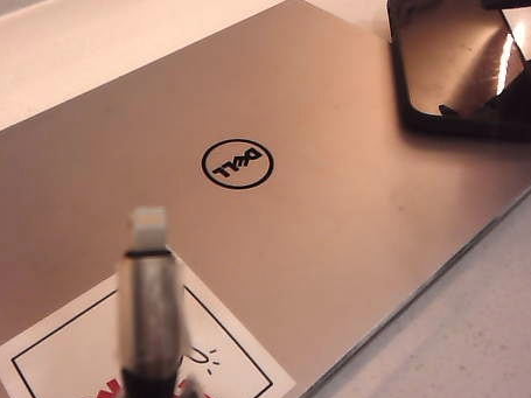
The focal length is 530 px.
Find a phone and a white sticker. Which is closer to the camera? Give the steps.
Phone: at (463, 81), depth ~ 33.0 cm
White sticker: at (58, 368), depth ~ 21.8 cm
Compare the depths: 21.8 < 33.0
Closer to the camera: white sticker
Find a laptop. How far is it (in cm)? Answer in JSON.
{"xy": [315, 215], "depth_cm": 27.0}
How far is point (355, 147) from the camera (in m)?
0.30
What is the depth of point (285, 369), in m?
0.22
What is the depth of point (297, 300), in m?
0.24
